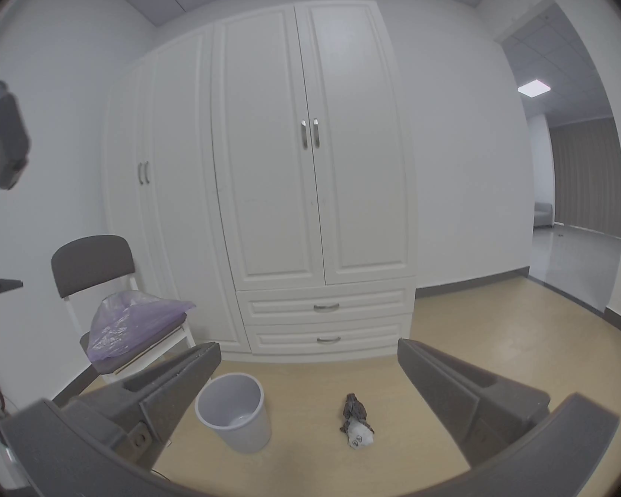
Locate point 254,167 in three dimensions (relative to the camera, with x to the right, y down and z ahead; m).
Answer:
(-0.214, -0.314, 0.694)

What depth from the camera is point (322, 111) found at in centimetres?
63.6

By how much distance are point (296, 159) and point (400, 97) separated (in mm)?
493

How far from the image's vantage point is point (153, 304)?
591 mm

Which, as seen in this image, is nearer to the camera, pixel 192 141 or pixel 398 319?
pixel 192 141

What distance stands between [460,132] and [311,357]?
5.895ft

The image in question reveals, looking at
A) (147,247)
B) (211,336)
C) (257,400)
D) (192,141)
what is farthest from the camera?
(211,336)

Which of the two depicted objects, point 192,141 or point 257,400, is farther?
point 192,141

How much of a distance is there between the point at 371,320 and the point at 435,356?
0.842m

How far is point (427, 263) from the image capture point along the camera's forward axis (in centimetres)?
133.4

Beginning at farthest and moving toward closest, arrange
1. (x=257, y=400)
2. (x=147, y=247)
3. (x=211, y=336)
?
(x=211, y=336)
(x=147, y=247)
(x=257, y=400)

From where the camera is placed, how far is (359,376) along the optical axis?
0.794m

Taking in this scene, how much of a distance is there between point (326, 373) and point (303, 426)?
0.292 meters

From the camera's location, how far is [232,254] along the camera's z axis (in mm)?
779

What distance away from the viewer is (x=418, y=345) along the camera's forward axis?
80 mm

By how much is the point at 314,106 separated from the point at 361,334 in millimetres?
988

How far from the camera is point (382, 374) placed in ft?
2.578

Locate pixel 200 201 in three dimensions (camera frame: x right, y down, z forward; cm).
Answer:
(-46.1, -19.7, 72.9)

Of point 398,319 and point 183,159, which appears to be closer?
point 183,159

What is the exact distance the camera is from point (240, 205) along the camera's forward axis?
0.729 metres

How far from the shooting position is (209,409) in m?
0.493

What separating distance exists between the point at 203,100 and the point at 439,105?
4.957 ft

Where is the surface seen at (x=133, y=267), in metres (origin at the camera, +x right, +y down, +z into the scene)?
(-0.855, 0.092, 0.722)
